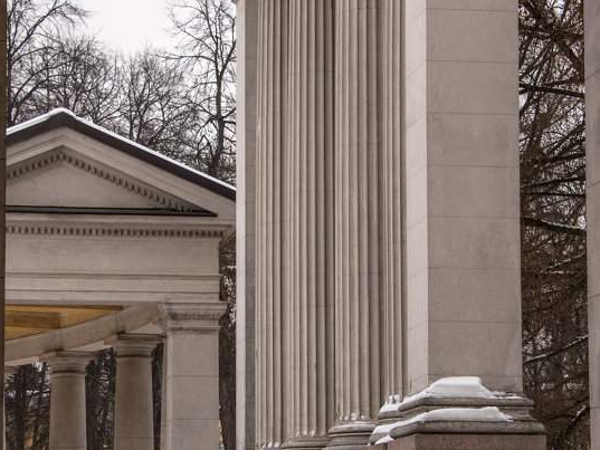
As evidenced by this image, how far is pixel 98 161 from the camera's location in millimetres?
33739

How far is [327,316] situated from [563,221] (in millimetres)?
11945

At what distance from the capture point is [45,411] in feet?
220

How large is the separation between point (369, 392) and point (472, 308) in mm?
4402

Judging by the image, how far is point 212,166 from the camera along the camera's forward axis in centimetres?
6668

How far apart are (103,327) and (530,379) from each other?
1129cm

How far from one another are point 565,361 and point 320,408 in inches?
557

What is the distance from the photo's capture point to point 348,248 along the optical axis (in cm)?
2711

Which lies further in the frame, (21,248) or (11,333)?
(11,333)

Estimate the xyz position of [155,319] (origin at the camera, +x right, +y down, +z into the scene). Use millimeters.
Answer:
(-3427, 2257, 37602)

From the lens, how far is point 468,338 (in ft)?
73.8

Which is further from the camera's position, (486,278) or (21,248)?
(21,248)

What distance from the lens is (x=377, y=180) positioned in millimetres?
27377

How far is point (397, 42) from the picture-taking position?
25.3 m

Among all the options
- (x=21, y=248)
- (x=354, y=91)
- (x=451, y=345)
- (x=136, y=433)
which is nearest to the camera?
(x=451, y=345)

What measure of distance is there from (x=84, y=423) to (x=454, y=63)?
76.4ft

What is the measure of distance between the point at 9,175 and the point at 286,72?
262 inches

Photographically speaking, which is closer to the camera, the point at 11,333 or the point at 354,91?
the point at 354,91

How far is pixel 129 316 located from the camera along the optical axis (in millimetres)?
39473

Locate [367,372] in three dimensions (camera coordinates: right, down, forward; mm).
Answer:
(1126, 2475, 26527)

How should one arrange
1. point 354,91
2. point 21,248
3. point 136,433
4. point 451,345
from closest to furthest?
point 451,345
point 354,91
point 21,248
point 136,433

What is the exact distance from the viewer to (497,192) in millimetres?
23069

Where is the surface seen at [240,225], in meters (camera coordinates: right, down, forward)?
(-1.48, 0.00, 39.67)
